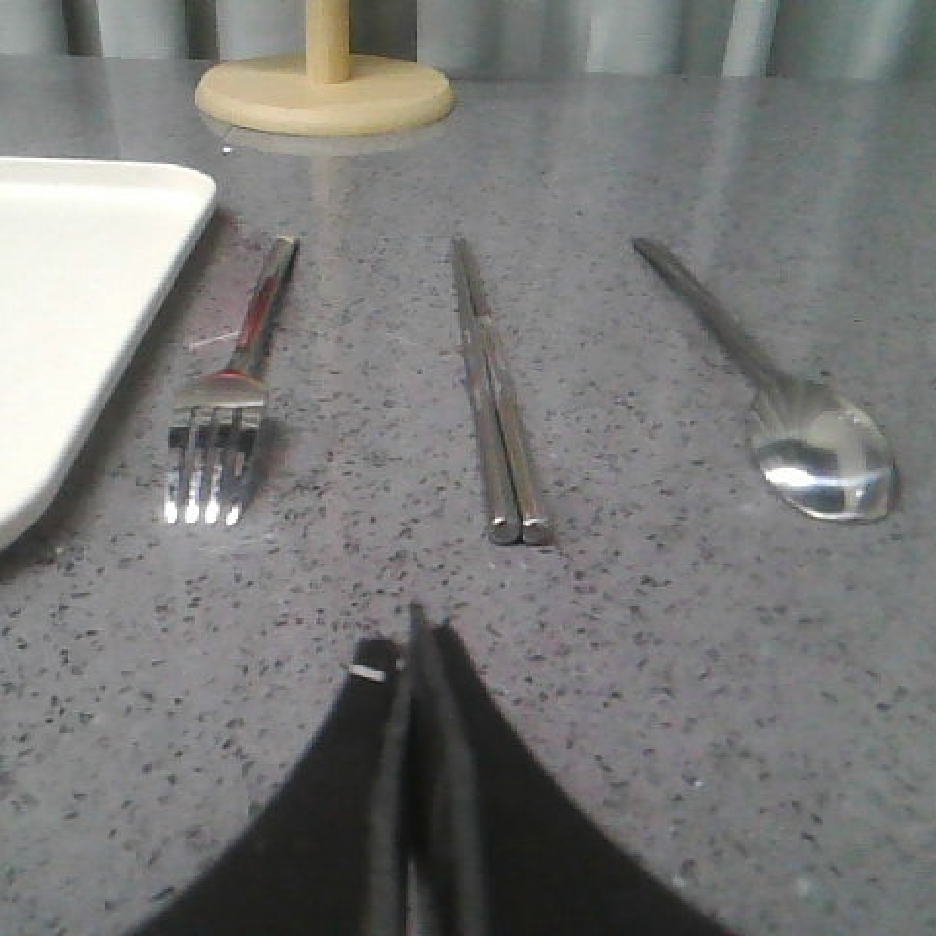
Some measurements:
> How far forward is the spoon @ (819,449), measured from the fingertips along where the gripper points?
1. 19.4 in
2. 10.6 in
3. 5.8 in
3
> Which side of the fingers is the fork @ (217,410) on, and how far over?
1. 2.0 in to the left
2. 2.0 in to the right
1
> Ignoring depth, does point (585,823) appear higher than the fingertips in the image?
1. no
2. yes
1
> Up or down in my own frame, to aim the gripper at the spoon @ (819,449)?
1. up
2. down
2
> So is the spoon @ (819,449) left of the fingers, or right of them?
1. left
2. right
2
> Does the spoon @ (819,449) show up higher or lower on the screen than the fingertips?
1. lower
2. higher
2
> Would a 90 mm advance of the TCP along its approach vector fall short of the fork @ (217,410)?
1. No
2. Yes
2
